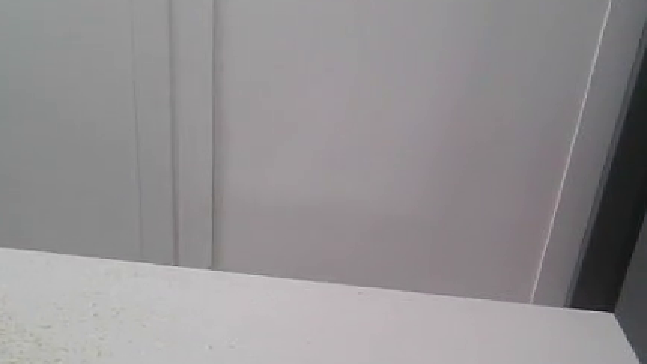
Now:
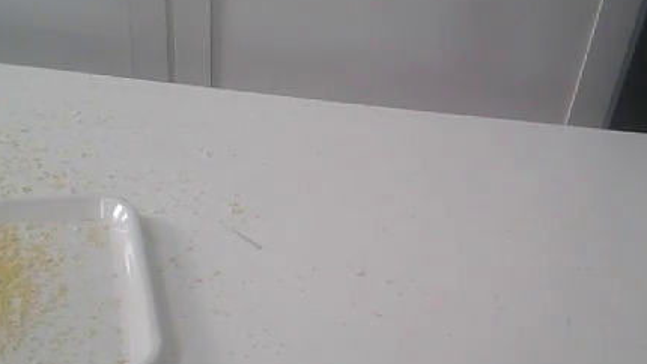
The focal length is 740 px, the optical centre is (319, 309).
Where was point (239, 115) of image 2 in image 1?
[238, 301]
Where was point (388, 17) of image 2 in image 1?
[374, 177]
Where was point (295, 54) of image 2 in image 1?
[289, 208]
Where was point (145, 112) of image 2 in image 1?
[153, 301]
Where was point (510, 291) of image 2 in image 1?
out of view
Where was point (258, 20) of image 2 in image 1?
[255, 180]
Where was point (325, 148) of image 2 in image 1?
[314, 337]
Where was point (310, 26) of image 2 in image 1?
[303, 184]
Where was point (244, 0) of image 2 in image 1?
[243, 164]
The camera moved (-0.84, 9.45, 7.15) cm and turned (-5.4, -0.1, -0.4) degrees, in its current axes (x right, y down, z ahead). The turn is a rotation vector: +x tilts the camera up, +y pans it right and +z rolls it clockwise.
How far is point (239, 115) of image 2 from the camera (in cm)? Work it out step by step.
In image 1: (238, 301)
Lens distortion: small
Without the rotation = (238, 301) rotated by (5.4, 0.1, 0.4) degrees = (239, 230)
Shift in y = 230 - 115 = 115 px
Pixels from centre = 230 - 309 = -79 px
Depth = (focal length * move down - pixels from centre * move ahead) / shift = (740 * 9.45 - (-79) * 7.15) / 115 = (6993 - (-564.85)) / 115 = 7557.85 / 115 = 65.7 cm
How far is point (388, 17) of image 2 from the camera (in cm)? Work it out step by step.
In image 1: (374, 177)
Lens distortion: small
Without the rotation = (374, 177) rotated by (5.4, 0.1, 0.4) degrees = (378, 104)
Shift in y = 104 - 17 = 87 px
Pixels from centre = 104 - 309 = -205 px
Depth = (focal length * move down - pixels from centre * move ahead) / shift = (740 * 9.45 - (-205) * 7.15) / 87 = (6993 - (-1465.75)) / 87 = 8458.75 / 87 = 97.2 cm
